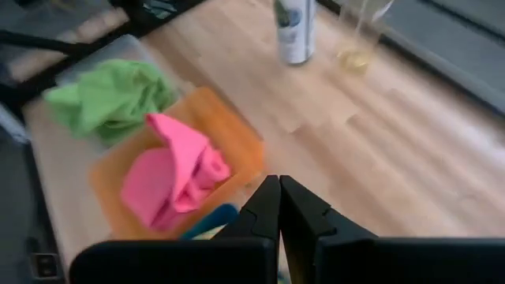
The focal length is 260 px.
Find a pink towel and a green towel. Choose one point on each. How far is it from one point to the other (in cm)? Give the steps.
Pink towel: pixel (176, 172), depth ≈ 37.5 cm
Green towel: pixel (100, 106), depth ≈ 43.9 cm
Offset across the image ≈ 18.6 cm
Depth offset = 43.9 − 37.5 = 6.4 cm
Total distance = √(offset across the image² + depth offset²) = √(18.6² + 6.4²) = 19.7 cm
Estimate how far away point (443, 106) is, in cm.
44.8
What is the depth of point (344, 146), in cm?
44.7
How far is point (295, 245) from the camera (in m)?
0.08
